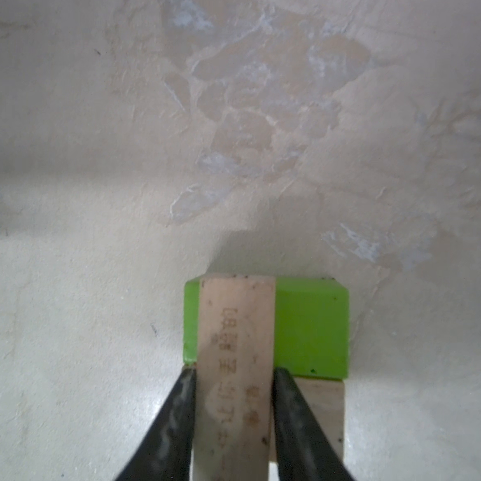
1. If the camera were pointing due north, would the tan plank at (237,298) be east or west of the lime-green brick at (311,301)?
west
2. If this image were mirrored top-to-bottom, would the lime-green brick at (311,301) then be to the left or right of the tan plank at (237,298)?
right
